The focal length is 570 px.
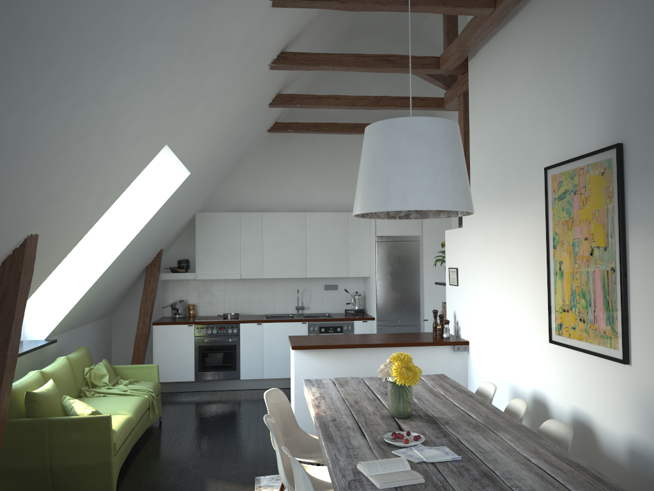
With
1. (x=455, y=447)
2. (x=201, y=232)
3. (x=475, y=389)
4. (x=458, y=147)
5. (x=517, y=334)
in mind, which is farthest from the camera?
(x=201, y=232)

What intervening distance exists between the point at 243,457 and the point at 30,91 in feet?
12.0

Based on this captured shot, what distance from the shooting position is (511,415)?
3633 millimetres

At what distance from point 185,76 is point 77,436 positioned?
2.60 meters

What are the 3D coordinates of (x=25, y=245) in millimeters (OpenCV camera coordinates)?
(-1729, 2, 3246)

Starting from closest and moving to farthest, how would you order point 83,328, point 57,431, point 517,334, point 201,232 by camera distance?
point 57,431
point 517,334
point 83,328
point 201,232

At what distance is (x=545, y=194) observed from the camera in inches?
151

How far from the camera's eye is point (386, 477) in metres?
2.32

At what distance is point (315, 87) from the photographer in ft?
27.5

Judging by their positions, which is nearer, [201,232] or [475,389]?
[475,389]

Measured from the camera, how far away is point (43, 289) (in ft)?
18.1

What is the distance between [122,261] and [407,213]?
140 inches

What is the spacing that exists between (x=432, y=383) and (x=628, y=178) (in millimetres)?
1964

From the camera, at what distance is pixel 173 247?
809 centimetres

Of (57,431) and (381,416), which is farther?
(57,431)

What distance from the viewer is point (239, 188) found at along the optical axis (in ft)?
27.0

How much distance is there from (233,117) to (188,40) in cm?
235

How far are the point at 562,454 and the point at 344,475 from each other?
105cm

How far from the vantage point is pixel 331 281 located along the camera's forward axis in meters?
8.33

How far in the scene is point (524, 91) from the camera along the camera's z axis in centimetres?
420

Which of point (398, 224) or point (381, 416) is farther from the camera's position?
point (398, 224)

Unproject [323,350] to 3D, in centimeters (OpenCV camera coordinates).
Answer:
(-3, 98, 526)

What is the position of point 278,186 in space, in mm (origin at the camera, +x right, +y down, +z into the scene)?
(-705, -864, 8284)
